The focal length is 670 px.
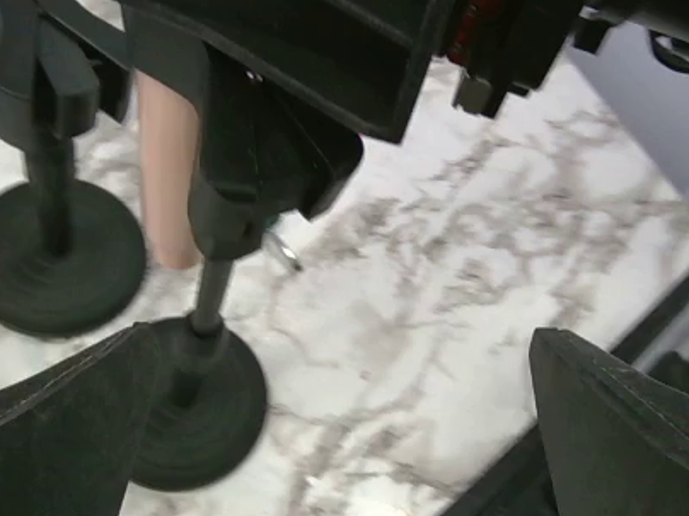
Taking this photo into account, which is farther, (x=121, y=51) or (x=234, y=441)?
(x=234, y=441)

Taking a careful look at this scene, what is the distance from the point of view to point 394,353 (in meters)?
0.496

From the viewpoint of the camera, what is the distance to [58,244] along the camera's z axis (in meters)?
0.411

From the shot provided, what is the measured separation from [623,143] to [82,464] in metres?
0.675

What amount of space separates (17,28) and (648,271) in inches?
22.17

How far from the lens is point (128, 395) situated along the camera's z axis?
13.4cm

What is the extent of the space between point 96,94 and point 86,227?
0.697 ft

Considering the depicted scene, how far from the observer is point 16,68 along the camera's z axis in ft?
0.756

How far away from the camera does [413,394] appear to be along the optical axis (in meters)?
0.487

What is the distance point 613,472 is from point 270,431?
36.4cm

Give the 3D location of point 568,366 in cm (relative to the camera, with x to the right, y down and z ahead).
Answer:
(4.1, 2.0, 12.1)

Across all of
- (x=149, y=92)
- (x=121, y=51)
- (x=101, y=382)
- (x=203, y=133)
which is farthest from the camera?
(x=121, y=51)

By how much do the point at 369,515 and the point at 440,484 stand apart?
58mm

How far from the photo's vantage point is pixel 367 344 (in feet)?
1.612

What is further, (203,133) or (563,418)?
(203,133)

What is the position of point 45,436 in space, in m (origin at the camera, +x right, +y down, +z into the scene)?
(-0.044, 0.027, 0.101)

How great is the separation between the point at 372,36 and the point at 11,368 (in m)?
0.355

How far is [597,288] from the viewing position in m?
0.589

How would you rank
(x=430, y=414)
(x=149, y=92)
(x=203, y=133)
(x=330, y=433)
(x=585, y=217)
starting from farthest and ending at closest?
(x=585, y=217) > (x=430, y=414) > (x=330, y=433) > (x=149, y=92) > (x=203, y=133)

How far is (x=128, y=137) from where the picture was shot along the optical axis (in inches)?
19.47

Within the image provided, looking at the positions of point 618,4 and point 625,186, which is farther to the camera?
point 625,186

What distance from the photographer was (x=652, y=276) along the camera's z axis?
61.8cm

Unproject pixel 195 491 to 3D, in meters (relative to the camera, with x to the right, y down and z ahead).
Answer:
(-0.091, 0.144, 0.412)
